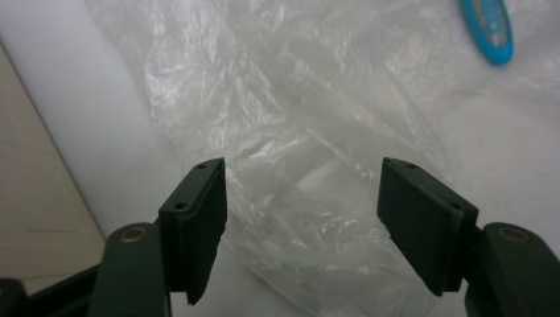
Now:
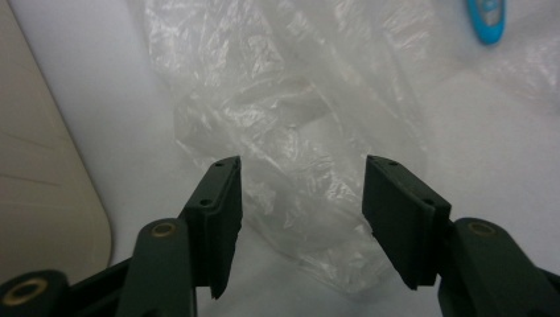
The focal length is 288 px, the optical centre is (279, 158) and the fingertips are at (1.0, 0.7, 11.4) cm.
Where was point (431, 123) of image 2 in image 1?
[451, 151]
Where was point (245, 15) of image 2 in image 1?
[242, 70]
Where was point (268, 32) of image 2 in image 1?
[267, 85]
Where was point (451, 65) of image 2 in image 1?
[464, 92]
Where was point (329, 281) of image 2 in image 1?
out of view
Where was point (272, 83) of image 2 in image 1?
[275, 135]
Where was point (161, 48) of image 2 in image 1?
[163, 110]
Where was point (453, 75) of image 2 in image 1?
[468, 101]
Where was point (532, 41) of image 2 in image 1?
[548, 55]
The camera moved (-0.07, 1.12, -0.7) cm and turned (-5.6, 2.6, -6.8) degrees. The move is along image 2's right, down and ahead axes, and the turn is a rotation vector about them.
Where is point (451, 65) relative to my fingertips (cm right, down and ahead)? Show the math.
Same point in image 1: (464, 92)
Lens distortion: small
Corrected for the turn = (464, 92) rotated by (5.6, -2.6, 6.8) degrees = (458, 86)
Parallax in y = 86 - 65 = 21 px
Pixels from centre = 86 - 158 = -72 px
Depth = (focal length * move down - pixels from centre * move ahead) / parallax = (288 * 1.12 - (-72) * (-0.7)) / 21 = (322.56 - 50.4) / 21 = 272.16 / 21 = 13.0 cm
Right of the camera = (x - centre x) * depth / focal length = (451 - 279) * 13.0 / 288 = 7.8 cm
Down from the camera = (y - centre y) * depth / focal length = (65 - 158) * 13.0 / 288 = -4.2 cm
From the fingertips = (right, down, depth) - fingertips = (7.8, -4.2, 13.0) - (1.0, 0.7, 11.4) = (6.8, -4.9, 1.6) cm
Between the fingers? no
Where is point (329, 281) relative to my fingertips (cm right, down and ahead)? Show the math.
Same point in image 1: out of view, so can't triangulate
Depth: about 12.2 cm
Right of the camera = (x - centre x) * depth / focal length = (329 - 279) * 12.2 / 288 = 2.1 cm
Down from the camera = (y - centre y) * depth / focal length = (281 - 158) * 12.2 / 288 = 5.2 cm
From the fingertips = (right, down, depth) - fingertips = (2.1, 5.2, 12.2) - (1.0, 0.7, 11.4) = (1.1, 4.5, 0.8) cm
Between the fingers? no
